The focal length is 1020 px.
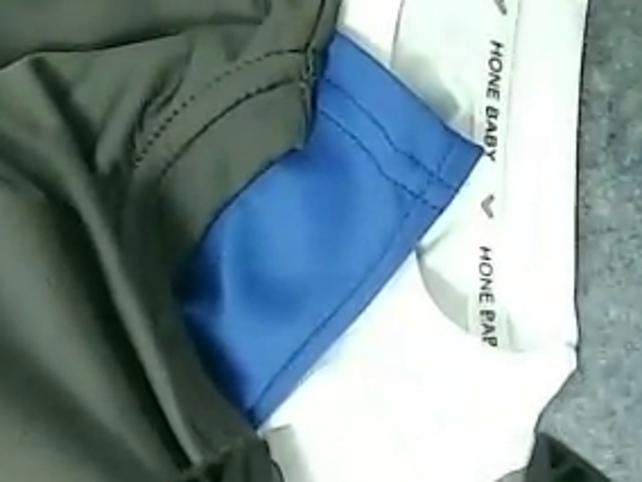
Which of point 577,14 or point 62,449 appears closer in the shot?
point 62,449

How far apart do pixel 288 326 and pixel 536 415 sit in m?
0.064

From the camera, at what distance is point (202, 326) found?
248mm

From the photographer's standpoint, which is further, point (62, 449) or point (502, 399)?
point (502, 399)

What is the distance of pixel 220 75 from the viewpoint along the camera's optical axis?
242 mm

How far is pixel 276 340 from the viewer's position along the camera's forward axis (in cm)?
24.3

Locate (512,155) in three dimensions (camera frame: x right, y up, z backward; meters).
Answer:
(0.046, 0.021, -0.245)

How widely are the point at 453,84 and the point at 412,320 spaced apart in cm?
5.7

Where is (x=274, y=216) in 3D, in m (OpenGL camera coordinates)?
(-0.011, 0.006, -0.248)

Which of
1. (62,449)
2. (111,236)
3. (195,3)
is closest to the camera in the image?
(62,449)

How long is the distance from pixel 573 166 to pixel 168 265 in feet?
0.332

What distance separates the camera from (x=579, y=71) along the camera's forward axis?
24.7 cm

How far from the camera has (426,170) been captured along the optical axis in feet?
0.771

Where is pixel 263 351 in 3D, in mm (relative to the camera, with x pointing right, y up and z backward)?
(-14, -27, -244)

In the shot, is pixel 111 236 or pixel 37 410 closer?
pixel 37 410

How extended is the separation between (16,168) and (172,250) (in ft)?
0.139

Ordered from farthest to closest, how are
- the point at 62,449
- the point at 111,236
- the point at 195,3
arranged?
the point at 195,3 → the point at 111,236 → the point at 62,449

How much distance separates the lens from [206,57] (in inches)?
9.55

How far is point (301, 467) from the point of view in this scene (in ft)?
0.821

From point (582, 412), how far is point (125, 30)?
148 millimetres

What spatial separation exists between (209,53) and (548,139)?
3.27 inches

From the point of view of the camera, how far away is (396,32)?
25.0 centimetres

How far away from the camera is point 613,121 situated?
247mm
